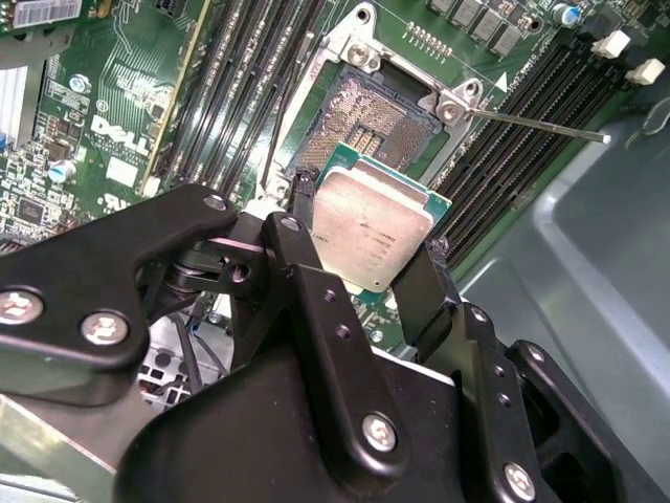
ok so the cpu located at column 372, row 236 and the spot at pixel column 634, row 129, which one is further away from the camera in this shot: spot at pixel column 634, row 129
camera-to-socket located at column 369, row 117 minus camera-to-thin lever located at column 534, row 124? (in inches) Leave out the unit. 1.7
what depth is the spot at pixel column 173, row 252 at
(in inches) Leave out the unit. 3.5
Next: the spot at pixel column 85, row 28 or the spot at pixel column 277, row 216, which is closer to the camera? spot at pixel column 277, row 216
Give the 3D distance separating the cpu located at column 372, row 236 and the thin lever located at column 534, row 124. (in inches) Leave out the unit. 2.7
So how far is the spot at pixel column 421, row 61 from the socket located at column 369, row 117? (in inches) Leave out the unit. 1.2
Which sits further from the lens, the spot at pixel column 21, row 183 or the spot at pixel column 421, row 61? spot at pixel column 21, row 183
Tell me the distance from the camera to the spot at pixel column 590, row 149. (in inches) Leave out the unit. 7.6
